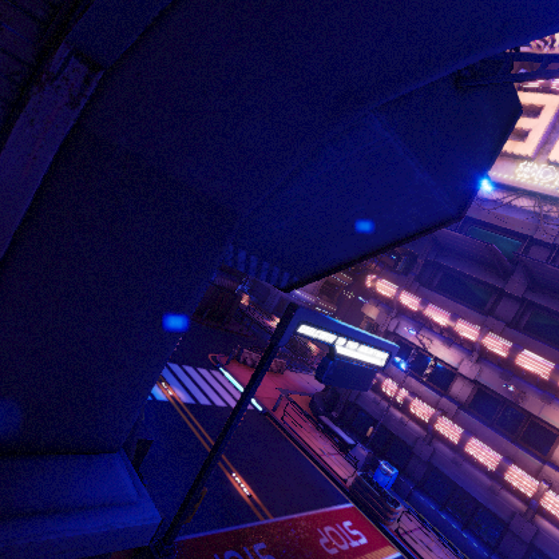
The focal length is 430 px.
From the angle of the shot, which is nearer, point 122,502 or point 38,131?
point 38,131

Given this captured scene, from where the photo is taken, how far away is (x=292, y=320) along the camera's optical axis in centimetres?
943

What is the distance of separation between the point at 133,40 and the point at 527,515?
73.3ft

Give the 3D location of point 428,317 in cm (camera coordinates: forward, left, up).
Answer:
(2317, -811, -204)

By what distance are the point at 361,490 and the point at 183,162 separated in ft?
60.4

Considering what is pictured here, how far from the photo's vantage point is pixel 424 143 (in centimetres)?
743

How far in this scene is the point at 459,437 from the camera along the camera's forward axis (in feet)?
66.2

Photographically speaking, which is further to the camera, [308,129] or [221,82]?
[308,129]

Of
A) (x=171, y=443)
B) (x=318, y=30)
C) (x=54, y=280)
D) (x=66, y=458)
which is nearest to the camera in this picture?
(x=318, y=30)

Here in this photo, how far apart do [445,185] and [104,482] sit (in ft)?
25.4

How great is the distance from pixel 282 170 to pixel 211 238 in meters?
1.31

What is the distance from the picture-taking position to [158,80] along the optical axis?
4.17m

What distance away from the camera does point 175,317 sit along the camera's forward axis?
233 inches

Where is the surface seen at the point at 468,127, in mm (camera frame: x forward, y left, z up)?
(8106, -3647, 2926)

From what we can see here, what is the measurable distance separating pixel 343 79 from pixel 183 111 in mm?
1773

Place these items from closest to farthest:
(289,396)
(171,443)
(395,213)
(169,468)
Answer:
(395,213) < (169,468) < (171,443) < (289,396)

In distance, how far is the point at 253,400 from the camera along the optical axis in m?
24.1

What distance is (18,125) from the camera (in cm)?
367

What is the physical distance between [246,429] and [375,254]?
13.4 metres

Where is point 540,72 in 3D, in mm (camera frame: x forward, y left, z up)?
(6354, -3969, 3137)

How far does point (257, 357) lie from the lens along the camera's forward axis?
1166 inches

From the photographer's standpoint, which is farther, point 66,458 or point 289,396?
point 289,396

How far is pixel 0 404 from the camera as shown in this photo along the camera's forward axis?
16.0 feet
